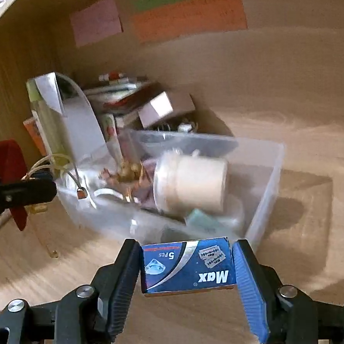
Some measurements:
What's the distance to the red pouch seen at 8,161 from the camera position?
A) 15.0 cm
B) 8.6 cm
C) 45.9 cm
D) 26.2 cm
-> A
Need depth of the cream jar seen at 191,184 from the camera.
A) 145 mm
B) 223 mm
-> B
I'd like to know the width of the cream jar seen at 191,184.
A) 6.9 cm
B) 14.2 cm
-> A
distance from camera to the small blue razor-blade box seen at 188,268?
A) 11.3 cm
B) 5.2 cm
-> A
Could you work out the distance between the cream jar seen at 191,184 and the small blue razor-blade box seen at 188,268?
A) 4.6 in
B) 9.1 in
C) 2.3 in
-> A
